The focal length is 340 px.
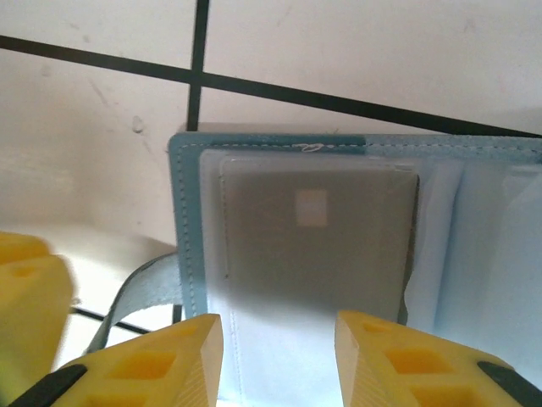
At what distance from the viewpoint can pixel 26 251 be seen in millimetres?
98

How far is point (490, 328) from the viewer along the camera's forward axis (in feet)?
0.31

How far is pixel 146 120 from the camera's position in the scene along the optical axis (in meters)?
0.10

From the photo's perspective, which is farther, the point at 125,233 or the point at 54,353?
the point at 125,233

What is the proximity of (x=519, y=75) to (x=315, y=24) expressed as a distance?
0.169 feet

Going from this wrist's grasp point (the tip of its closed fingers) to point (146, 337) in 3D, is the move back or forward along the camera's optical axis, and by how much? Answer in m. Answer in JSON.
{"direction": "back", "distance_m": 0.017}

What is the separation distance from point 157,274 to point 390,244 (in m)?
0.08

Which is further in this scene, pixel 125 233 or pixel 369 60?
pixel 125 233

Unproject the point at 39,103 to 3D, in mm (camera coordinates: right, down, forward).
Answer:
(-78, -35, 112)

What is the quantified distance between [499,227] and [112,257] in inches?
5.01

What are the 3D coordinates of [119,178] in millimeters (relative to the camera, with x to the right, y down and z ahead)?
(-52, -10, 114)

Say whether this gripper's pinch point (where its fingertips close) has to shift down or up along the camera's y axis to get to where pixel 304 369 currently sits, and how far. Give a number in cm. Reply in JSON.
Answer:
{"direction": "down", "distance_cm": 2.3}

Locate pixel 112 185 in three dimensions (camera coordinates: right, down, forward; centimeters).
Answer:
(-5.5, -0.8, 11.6)

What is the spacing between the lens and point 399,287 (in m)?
0.10

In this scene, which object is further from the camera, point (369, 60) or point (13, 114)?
point (13, 114)

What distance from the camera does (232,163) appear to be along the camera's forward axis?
9.7 centimetres

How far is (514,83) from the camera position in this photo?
8.1cm

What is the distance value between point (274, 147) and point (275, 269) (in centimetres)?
3.7

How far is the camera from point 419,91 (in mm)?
86

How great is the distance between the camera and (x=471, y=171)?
8.7 cm

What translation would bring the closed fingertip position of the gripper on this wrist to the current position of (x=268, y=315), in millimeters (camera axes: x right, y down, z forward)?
(-3, 2, 18)

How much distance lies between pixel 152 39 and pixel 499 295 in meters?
0.12

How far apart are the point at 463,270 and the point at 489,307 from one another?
13 mm

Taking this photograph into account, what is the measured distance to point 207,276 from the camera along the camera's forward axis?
0.368 feet

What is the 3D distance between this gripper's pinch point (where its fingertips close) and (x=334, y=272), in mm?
24
